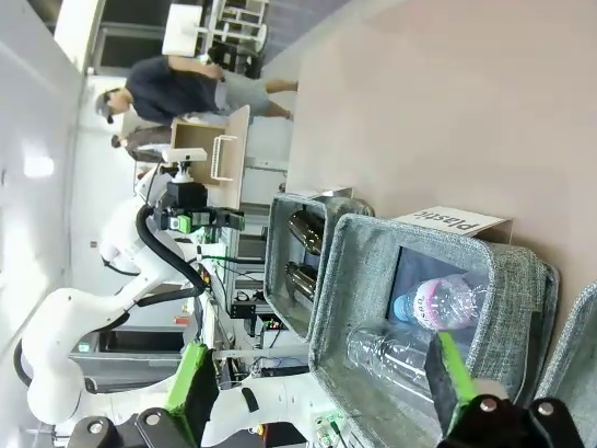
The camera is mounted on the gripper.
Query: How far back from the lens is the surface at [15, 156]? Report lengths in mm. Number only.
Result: 3163
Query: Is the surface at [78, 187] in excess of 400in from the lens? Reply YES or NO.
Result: NO
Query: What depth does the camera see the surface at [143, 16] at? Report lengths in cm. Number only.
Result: 437.1
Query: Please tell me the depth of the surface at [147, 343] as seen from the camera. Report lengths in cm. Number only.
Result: 524.8
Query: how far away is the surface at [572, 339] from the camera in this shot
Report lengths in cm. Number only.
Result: 20.5
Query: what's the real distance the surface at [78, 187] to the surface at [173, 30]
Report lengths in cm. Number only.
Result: 235.7
